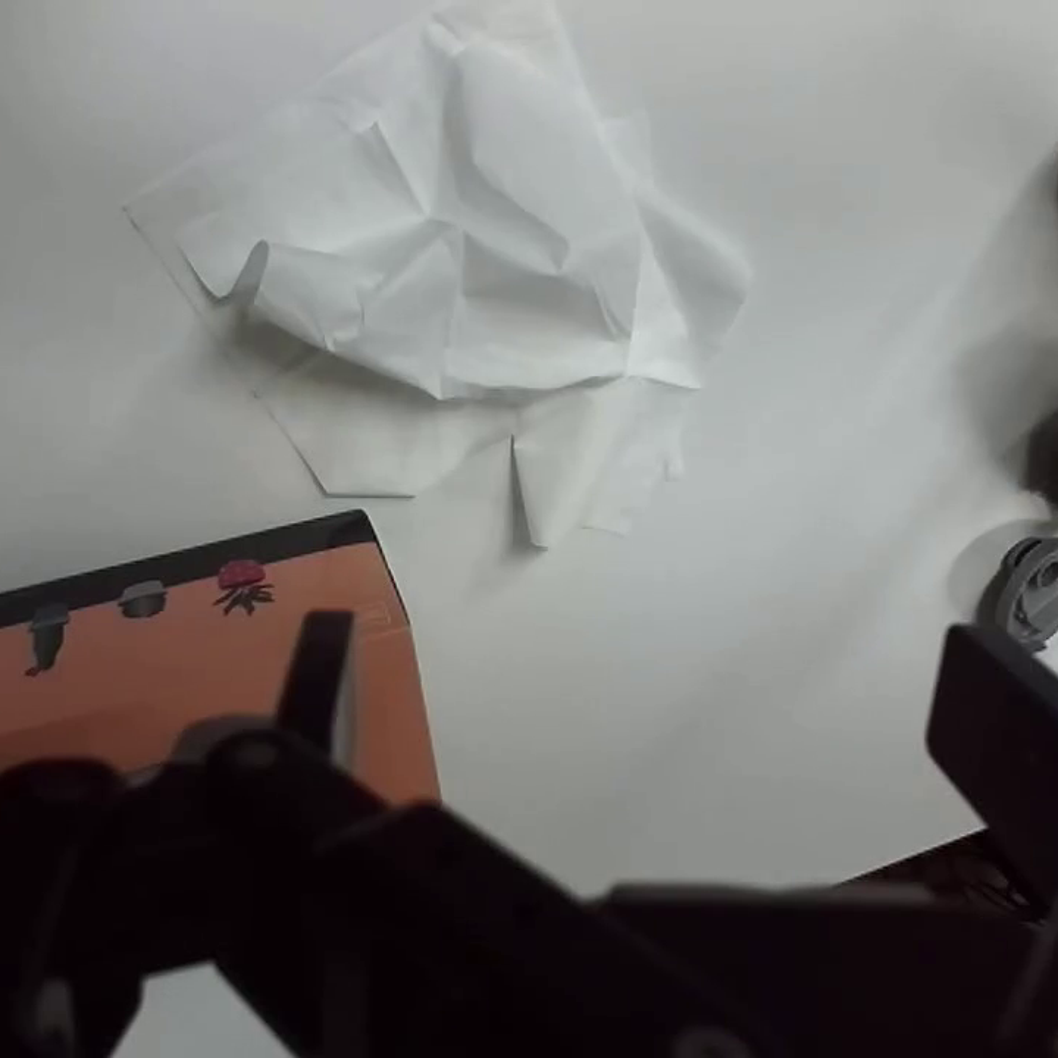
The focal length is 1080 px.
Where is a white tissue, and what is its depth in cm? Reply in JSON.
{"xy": [432, 229], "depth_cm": 51.4}
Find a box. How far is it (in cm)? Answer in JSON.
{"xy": [72, 666], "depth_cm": 50.4}
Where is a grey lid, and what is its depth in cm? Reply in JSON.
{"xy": [1039, 592], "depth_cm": 75.6}
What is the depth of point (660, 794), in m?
0.780
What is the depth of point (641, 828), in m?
0.792
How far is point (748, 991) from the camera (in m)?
0.085
